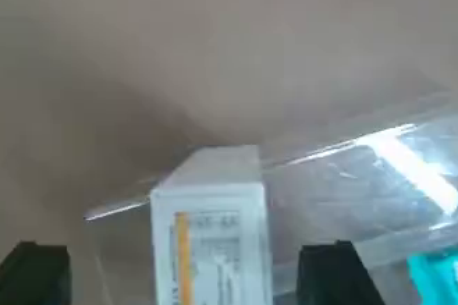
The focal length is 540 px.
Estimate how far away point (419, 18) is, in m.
0.468
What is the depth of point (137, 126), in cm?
47.8
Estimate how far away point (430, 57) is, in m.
0.467
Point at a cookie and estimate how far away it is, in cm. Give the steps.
Pixel: (209, 224)
Edge pixels: (157, 284), (270, 277)
Apparent size = sqrt((270 - 157)^2 + (284 - 277)^2) = 113 px
Physical size: about 3.6 cm
Depth = focal length * physical size / apparent size = 540 * 3.6 / 113 = 17.2 cm
